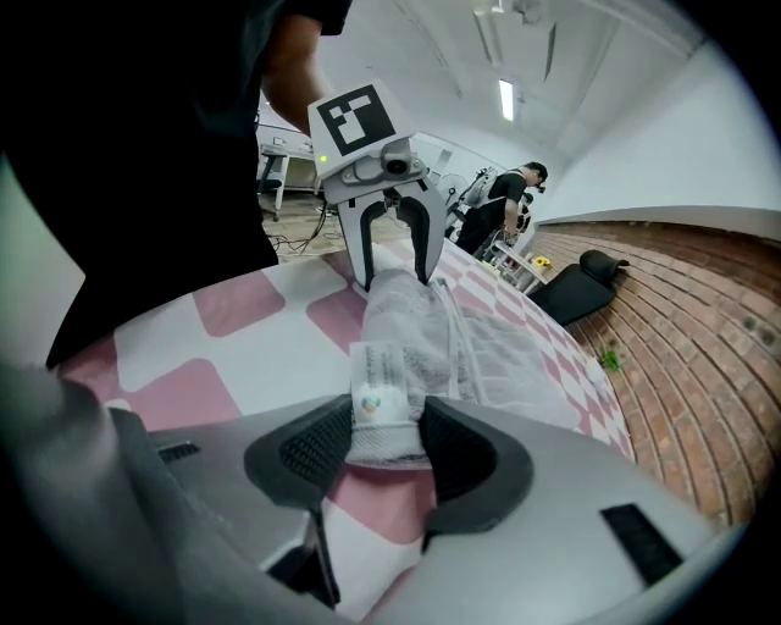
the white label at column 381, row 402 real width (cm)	3.3
